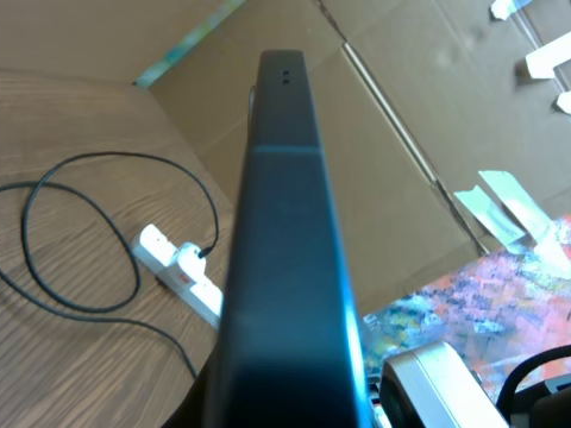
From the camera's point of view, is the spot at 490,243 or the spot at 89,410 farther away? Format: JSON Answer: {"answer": "spot at 490,243"}
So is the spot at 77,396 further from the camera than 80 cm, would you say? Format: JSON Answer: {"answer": false}
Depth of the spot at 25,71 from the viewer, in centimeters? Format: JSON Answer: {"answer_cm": 55.5}
